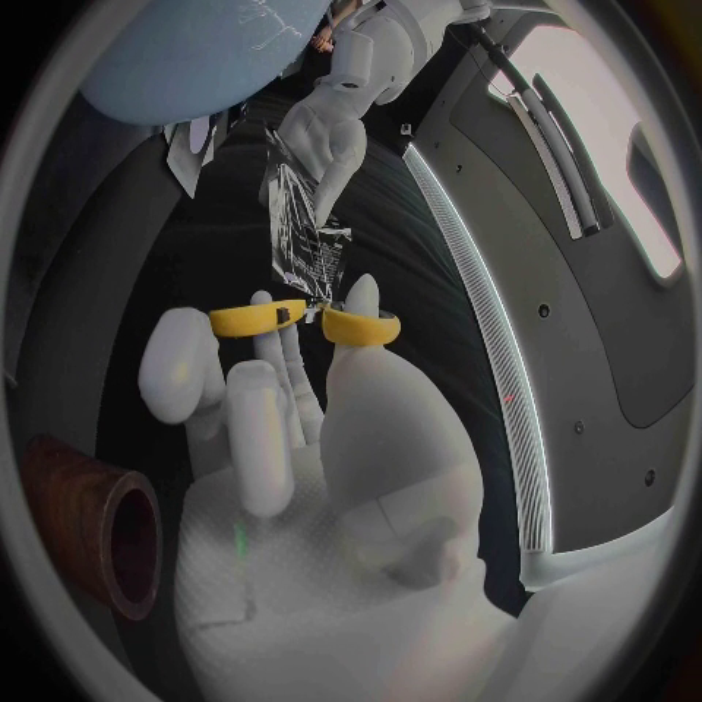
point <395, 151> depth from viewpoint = 6.5 feet.
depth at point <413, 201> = 5.0 feet.
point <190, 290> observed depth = 1.6 feet.
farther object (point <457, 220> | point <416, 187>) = Point <416, 187>.
